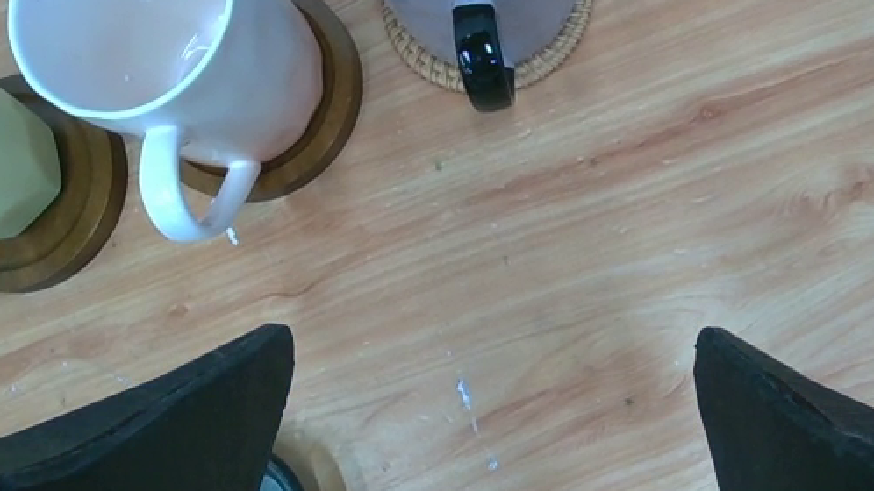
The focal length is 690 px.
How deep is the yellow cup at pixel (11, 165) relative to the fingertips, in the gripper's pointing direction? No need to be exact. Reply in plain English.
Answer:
Counting only the direction the gripper points, the yellow cup at pixel (11, 165) is ahead of the jaw tips by 14 centimetres.
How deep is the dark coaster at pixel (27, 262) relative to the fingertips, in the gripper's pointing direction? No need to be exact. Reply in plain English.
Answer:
Counting only the direction the gripper points, the dark coaster at pixel (27, 262) is ahead of the jaw tips by 13 centimetres.
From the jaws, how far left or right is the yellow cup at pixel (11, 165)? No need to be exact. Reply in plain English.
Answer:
The left/right gap between the gripper fingers and the yellow cup at pixel (11, 165) measures 21 centimetres to the left.
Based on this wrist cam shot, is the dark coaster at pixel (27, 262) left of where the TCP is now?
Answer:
Yes.
